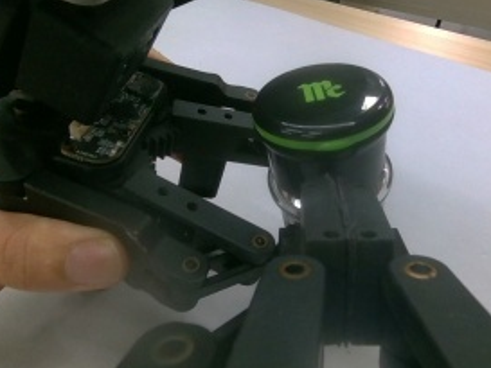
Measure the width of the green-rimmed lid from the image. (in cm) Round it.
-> 4 centimetres
